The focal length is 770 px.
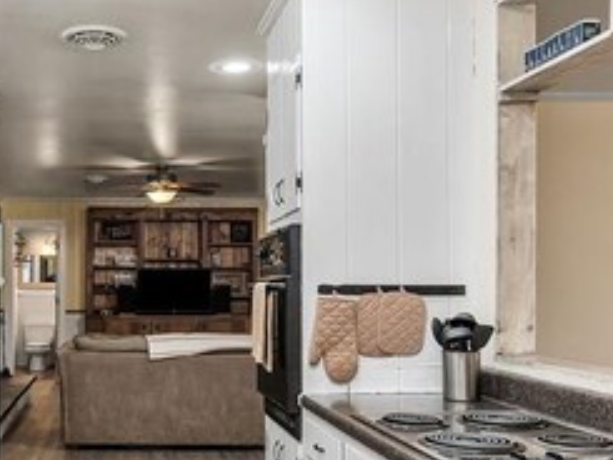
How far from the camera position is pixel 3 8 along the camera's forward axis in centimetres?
322

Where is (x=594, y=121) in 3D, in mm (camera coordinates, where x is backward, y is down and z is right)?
(-5049, -617, 1622)

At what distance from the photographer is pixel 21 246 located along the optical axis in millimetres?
10848

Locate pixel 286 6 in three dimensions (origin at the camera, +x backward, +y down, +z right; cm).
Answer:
(-322, -89, -10)

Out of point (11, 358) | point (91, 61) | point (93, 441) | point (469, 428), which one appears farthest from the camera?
point (11, 358)

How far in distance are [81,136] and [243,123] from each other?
135 cm

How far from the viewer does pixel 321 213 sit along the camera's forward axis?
2.91 metres

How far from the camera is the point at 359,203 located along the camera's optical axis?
295cm

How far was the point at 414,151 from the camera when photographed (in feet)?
9.89

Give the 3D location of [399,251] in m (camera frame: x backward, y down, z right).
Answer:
(-2.99, 0.09, 0.32)

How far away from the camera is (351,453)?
7.34 ft

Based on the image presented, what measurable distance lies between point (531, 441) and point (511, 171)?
1176 millimetres

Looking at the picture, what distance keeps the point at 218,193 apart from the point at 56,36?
650 cm

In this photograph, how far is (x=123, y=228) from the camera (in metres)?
10.4

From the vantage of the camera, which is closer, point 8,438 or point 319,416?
point 319,416

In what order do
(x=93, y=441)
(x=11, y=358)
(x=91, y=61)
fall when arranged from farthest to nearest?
(x=11, y=358) → (x=93, y=441) → (x=91, y=61)

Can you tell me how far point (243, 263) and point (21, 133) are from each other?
5116mm

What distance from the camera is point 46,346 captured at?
1037 centimetres

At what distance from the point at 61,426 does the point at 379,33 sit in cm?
424

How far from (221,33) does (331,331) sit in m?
1.69

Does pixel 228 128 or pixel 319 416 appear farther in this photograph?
pixel 228 128

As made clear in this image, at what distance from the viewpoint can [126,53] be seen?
13.1 feet

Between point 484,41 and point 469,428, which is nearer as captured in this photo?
point 469,428
